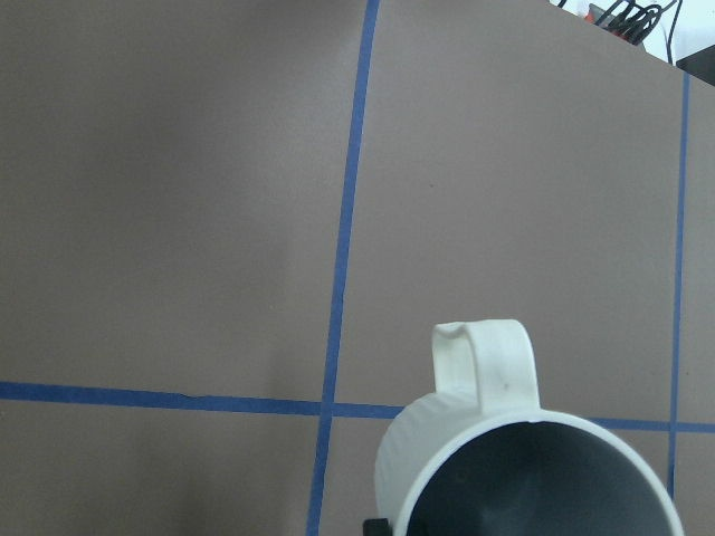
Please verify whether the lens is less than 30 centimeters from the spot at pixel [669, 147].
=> no
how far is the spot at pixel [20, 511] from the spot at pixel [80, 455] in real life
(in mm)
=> 42 millimeters
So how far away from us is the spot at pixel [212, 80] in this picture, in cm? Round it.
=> 36 centimeters
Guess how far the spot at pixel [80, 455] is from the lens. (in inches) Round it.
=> 12 inches
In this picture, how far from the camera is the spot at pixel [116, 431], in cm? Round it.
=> 32 centimeters
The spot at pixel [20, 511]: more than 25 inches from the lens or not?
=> no
